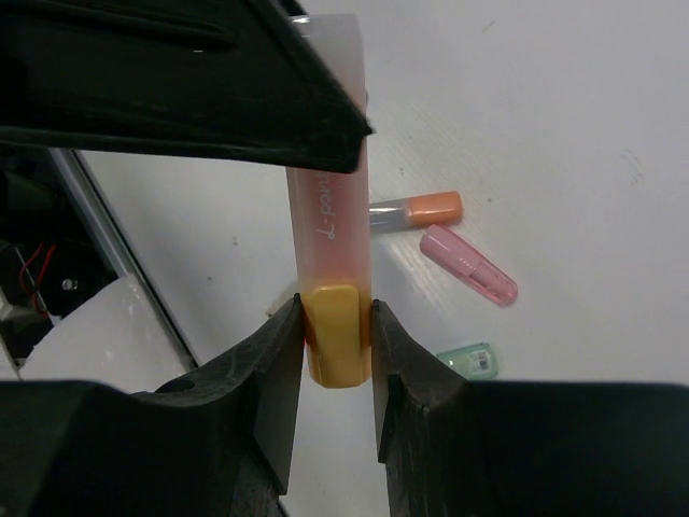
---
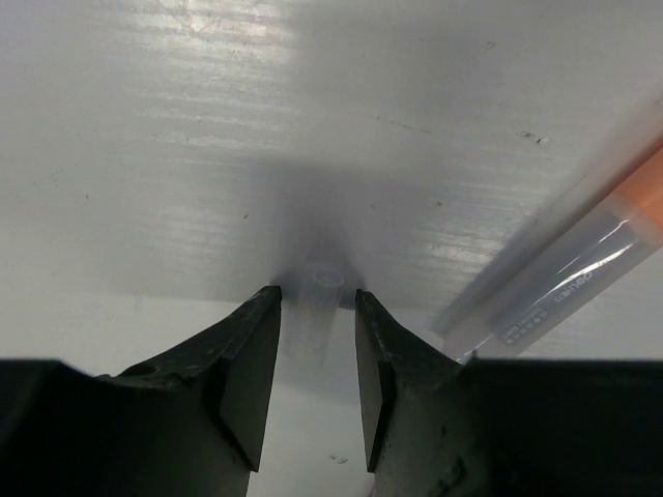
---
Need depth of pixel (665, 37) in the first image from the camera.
34.7cm.
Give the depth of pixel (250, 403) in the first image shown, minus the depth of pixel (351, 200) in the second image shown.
-6.3cm.
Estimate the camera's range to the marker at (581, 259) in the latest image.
13.2cm.
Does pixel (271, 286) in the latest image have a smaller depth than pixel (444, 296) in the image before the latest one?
Yep.
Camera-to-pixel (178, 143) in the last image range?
12.6cm.
